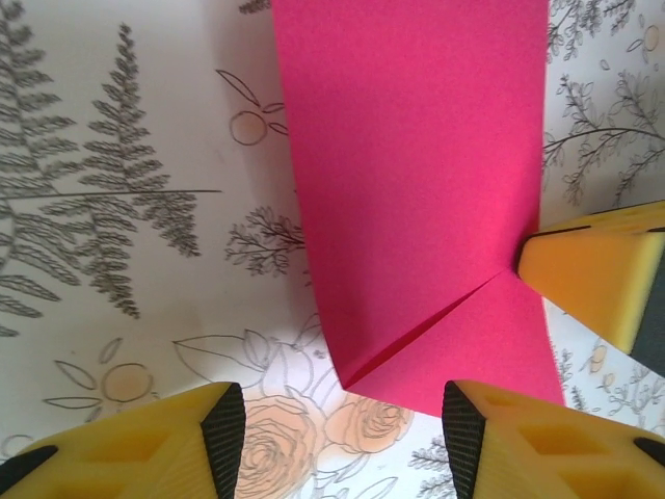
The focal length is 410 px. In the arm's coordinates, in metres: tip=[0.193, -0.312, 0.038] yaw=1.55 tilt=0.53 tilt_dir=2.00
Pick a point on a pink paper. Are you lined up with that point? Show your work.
Pink paper: pixel (414, 98)
Going straight down, the gripper lands at: (301, 354)
Error right in the picture ≈ 0.034 m
Error up in the picture ≈ 0.070 m
Picture right, in the arm's axes = (cos(yaw), sin(yaw)) = (cos(1.55), sin(1.55)) = (0.021, 1.000)
Picture up, in the arm's axes = (-sin(yaw), cos(yaw)) = (-1.000, 0.021)
Move = error right × picture right + error up × picture up = 0.034 × (0.021, 1.000) + 0.070 × (-1.000, 0.021) = (-0.069, 0.035) m
New position = tip + move = (0.193, -0.312) + (-0.069, 0.035) = (0.124, -0.277) m
Distance to move = √((-0.069)² + 0.035²) = 0.077 m
Lined up (within 0.02 m)? 0.077 ≥ 0.02, so no
